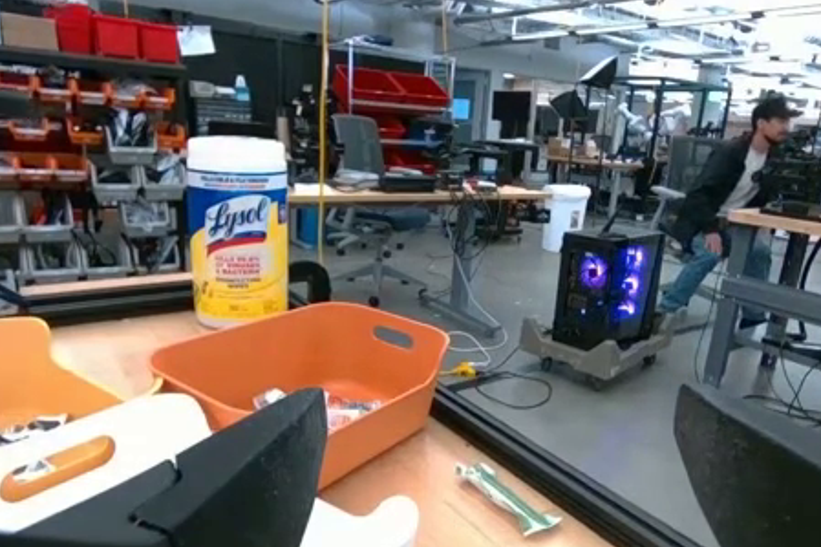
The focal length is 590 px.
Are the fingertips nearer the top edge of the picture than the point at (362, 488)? Yes.
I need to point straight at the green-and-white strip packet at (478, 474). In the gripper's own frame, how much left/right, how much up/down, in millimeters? To line the gripper up with the green-and-white strip packet at (478, 474) in its own frame, it should move 16 mm to the right and 212 mm down.
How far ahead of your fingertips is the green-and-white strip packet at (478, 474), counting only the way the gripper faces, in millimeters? The forward distance from the fingertips along the tool axis to the green-and-white strip packet at (478, 474) is 266 mm.
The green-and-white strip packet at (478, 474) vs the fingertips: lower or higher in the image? The green-and-white strip packet at (478, 474) is lower in the image.
